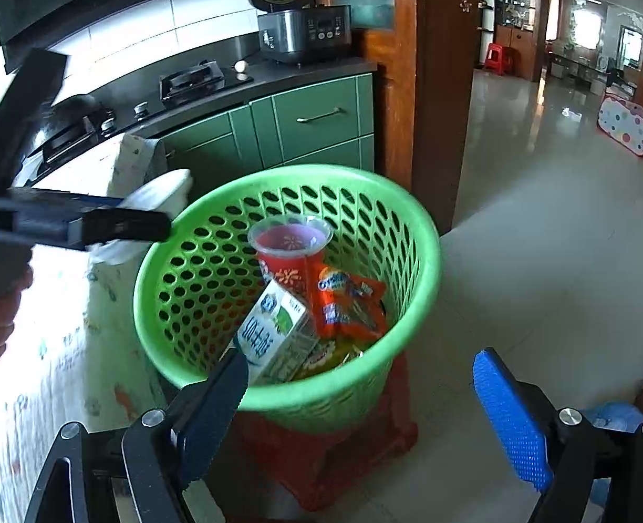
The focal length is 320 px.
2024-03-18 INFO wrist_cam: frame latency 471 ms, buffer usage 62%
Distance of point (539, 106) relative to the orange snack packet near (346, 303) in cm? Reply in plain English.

It comes to 368.2 cm.

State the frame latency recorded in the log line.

471 ms

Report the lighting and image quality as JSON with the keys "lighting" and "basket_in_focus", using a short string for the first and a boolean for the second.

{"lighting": "indoor, with bright light from the far room reflecting on the floor", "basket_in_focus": true}

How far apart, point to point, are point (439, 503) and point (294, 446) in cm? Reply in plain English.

The distance is about 57.3 cm.

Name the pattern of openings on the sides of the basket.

Rows of small rounded holes

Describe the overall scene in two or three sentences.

A green plastic basket holding a cup, a carton and some packets sits on a red stool in a kitchen. Behind it are green cabinets under a dark countertop with a stove, and a shiny floor leads through to another room. Black gripper parts reach in from the edges of the picture.

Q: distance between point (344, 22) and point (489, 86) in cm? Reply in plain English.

About 331.4 cm.

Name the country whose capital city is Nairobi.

Kenya

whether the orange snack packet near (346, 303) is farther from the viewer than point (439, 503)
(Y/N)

N

